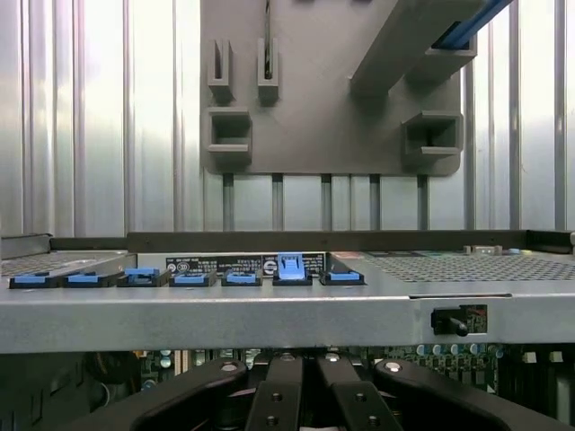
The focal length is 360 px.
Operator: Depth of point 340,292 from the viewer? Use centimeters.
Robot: 12.8 cm.
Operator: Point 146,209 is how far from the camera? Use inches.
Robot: 11.2 in.
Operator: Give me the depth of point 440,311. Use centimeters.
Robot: 12.0 cm.
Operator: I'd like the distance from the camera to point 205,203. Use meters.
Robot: 0.286 m.
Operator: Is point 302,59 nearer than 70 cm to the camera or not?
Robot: Yes.
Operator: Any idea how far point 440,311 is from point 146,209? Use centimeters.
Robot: 23.6 cm.
